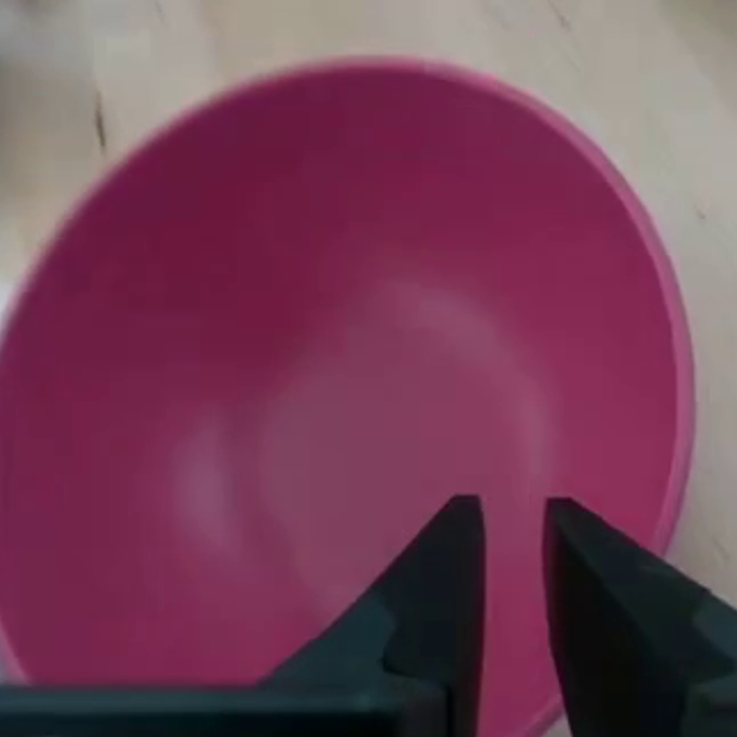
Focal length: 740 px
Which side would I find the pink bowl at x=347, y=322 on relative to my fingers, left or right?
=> Left, that's it.
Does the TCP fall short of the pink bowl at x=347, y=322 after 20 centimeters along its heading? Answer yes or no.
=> no
